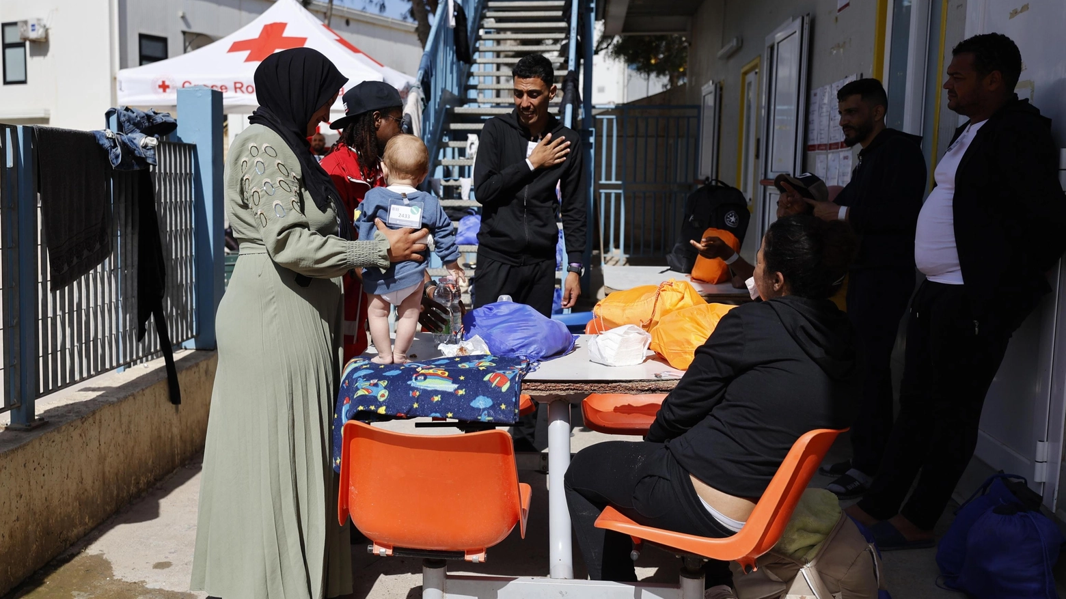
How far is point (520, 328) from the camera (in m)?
3.016
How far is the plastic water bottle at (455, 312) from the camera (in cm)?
319.5
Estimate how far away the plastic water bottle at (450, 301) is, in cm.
322.3
